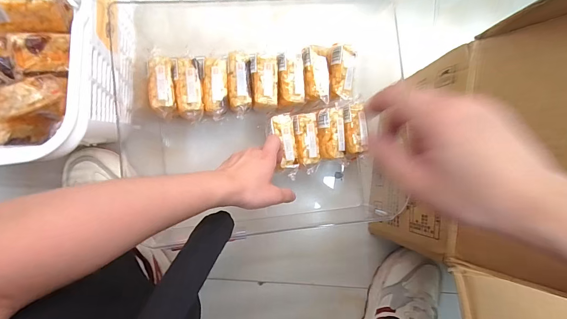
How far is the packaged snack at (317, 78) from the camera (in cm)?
47.9
